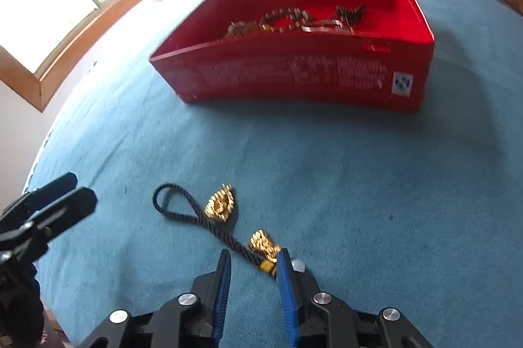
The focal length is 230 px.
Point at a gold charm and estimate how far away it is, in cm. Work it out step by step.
Position in the image: (220, 206)
Edges: (212, 219), (231, 187)
Span in the image = √((231 − 212)² + (219 − 187)²) = 37 px
Actual span ≈ 2.9 cm
Distance = focal length × actual span ÷ span in the image = 230 × 2.9 ÷ 37 = 18.0 cm
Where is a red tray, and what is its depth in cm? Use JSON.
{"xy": [378, 65], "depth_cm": 11.9}
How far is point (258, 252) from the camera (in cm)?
15.0
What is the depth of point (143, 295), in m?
0.17
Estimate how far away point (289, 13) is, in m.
0.24
